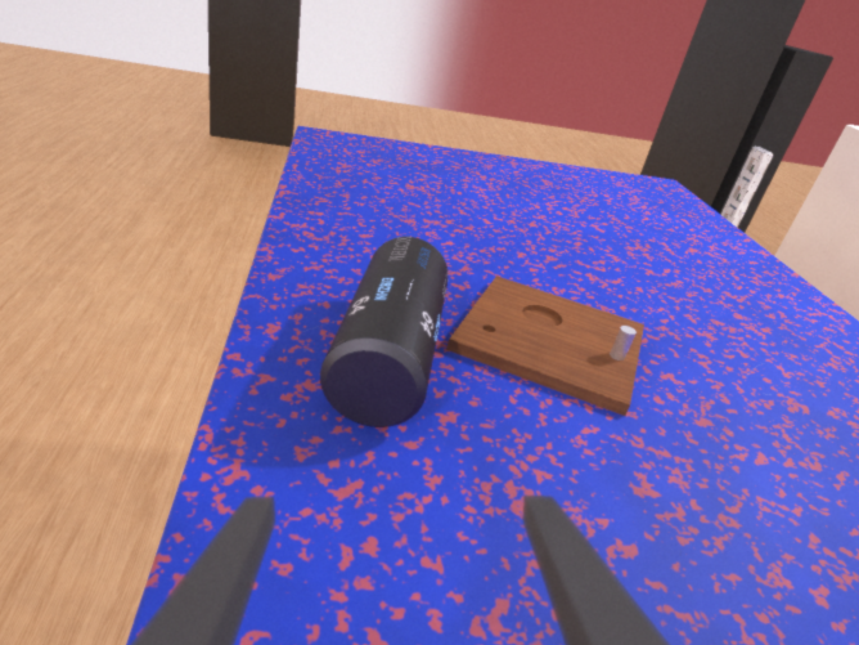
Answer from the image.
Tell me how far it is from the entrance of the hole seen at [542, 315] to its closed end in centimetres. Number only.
0.4
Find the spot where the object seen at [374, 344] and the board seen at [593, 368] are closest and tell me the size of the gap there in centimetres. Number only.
1.3
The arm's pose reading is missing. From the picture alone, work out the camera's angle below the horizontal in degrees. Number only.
30
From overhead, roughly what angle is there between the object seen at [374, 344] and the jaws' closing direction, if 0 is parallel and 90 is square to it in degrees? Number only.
81
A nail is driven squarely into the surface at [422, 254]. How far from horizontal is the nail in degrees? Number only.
74
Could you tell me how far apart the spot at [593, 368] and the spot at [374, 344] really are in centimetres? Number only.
16.1
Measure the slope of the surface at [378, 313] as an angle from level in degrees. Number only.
11
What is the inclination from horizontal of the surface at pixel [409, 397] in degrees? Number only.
90
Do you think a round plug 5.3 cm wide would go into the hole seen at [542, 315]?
No.
